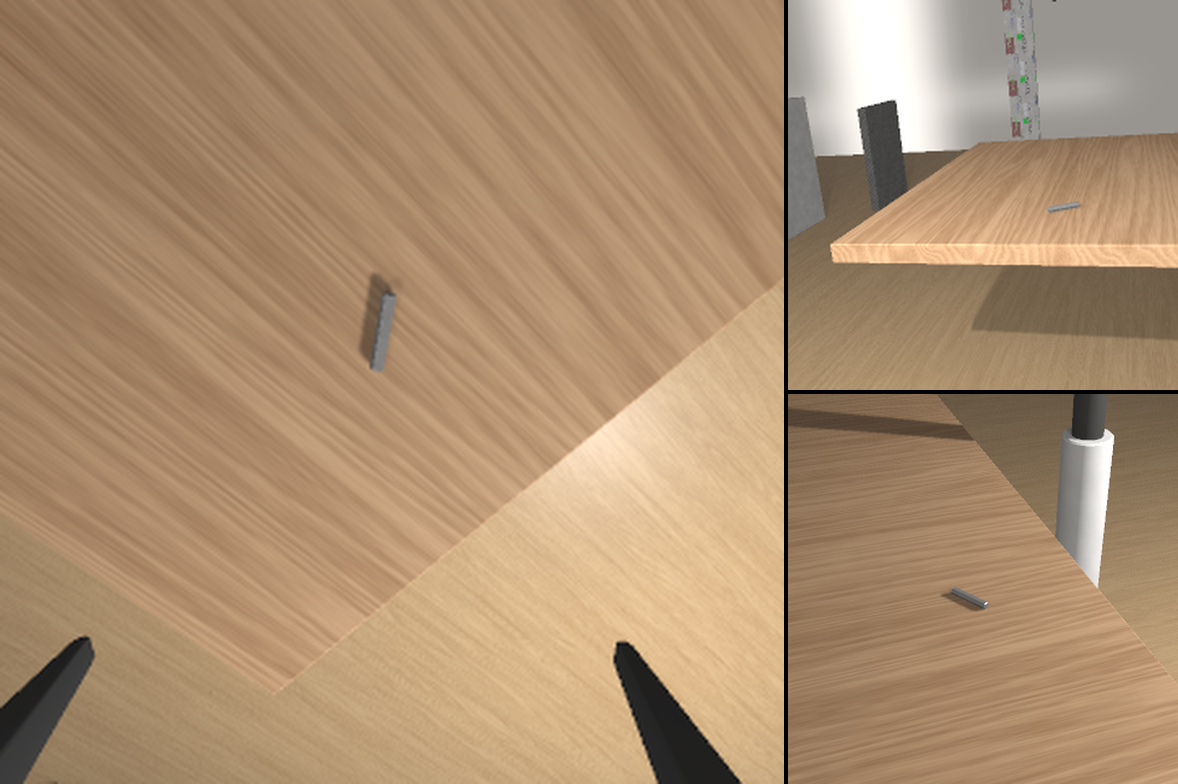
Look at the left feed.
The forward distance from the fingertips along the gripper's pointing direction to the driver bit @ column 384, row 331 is 295 millimetres.
